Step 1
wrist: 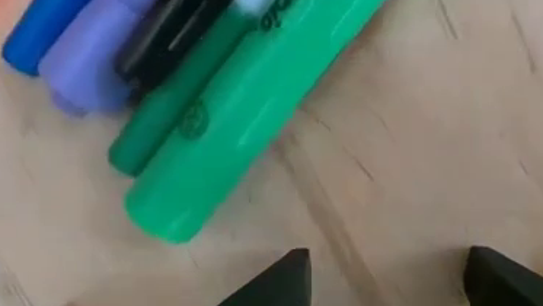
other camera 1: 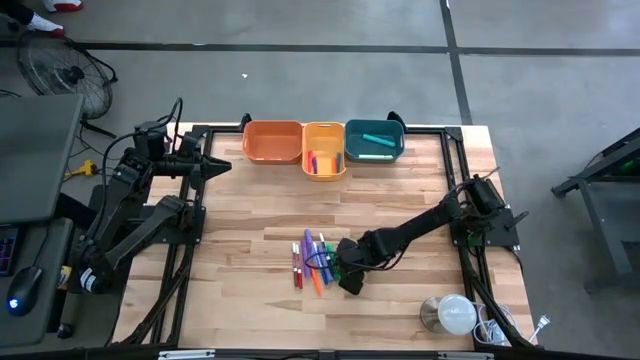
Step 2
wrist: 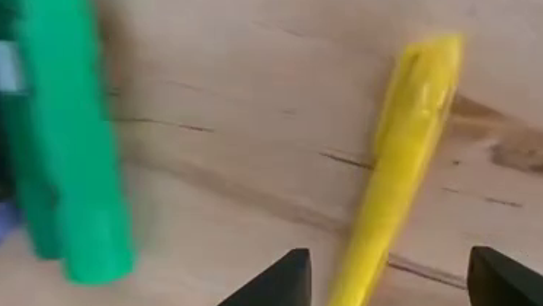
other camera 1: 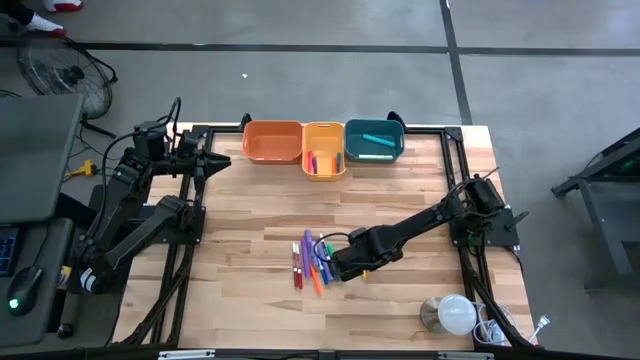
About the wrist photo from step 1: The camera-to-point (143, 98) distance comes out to 11 centimetres.
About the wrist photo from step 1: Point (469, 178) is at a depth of 10 centimetres.
